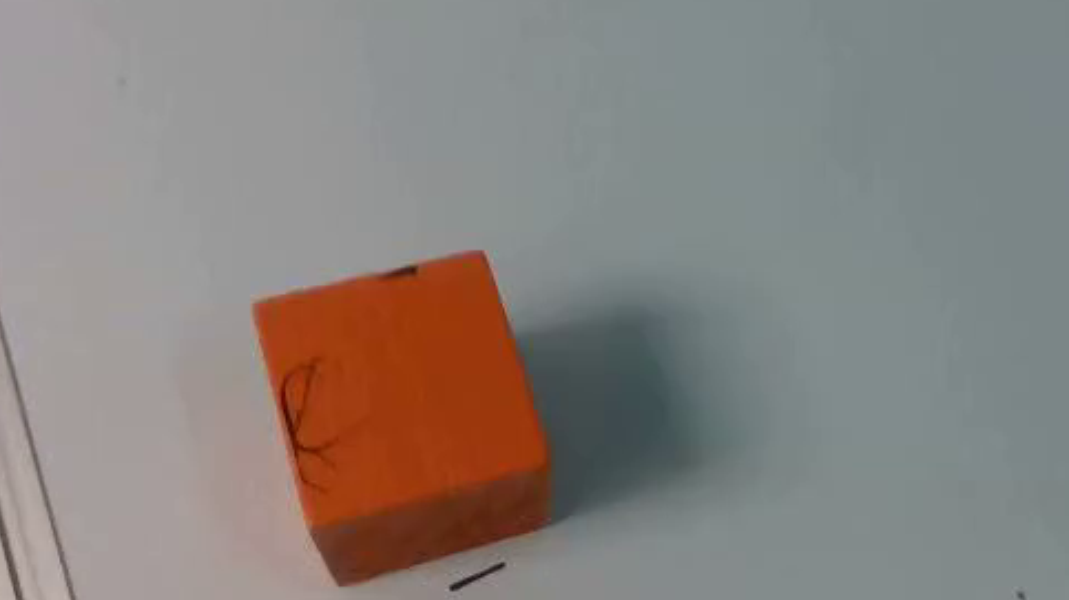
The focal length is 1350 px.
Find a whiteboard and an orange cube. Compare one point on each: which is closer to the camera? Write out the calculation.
Whiteboard: pixel (932, 242), depth ~ 37.7 cm
Orange cube: pixel (406, 412), depth ~ 27.6 cm
Compare the depths: 27.6 < 37.7
Closer: orange cube
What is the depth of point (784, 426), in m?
0.347
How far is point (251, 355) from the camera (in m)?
0.333
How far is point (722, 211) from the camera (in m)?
0.371
